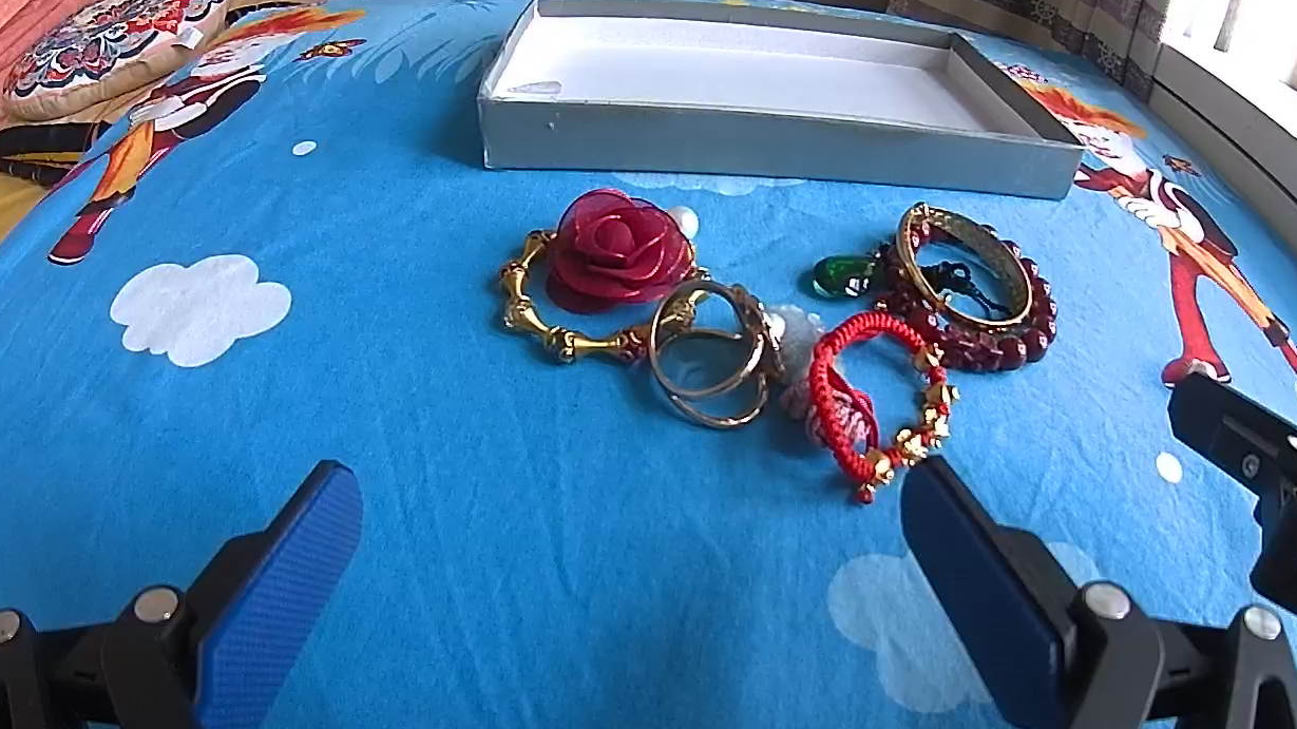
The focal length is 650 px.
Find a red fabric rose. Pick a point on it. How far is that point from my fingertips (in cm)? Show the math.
Where the fingertips would meet: pixel (630, 454), depth ≈ 13.1 cm
Red fabric rose: pixel (620, 249), depth ≈ 20.7 cm
Ahead = object depth − fingertip depth = 20.7 − 13.1 = 7.6 cm
Right of the fingertips ≈ -0.4 cm
Down from the fingertips ≈ -4.6 cm
Total distance = √(ahead² + right² + down²) = √(7.6² + (-0.4)² + (-4.6)²) = 8.9 cm
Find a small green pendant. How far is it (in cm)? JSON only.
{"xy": [836, 277], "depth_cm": 22.3}
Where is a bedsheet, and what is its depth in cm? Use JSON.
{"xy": [625, 644], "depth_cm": 13.1}
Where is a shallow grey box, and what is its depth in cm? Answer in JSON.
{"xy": [707, 87], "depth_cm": 35.4}
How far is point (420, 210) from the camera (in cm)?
25.6
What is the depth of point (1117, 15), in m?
0.461
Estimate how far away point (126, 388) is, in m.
0.174
